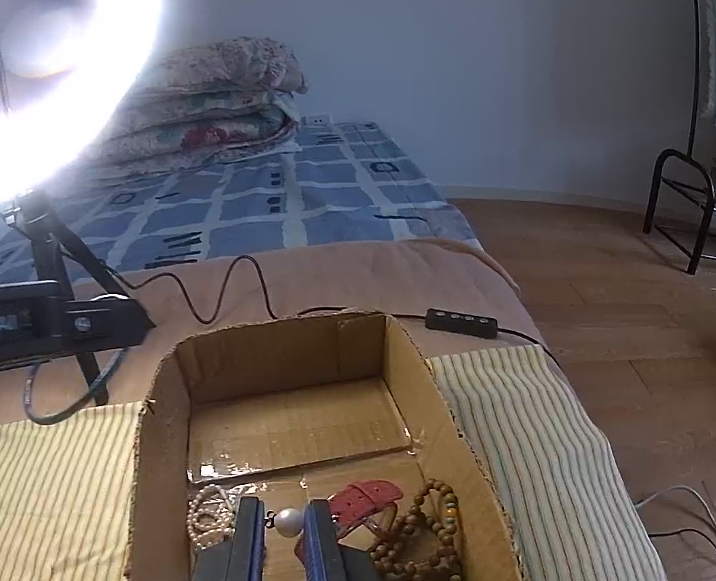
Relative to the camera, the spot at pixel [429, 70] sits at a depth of 1460 millimeters.
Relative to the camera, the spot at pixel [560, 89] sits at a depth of 1502 millimeters.
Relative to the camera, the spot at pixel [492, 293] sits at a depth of 491 millimeters.
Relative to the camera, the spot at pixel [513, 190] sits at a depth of 1721 millimeters.
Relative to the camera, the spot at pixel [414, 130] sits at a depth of 1578 millimeters.
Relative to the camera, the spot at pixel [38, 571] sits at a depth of 193 millimeters.
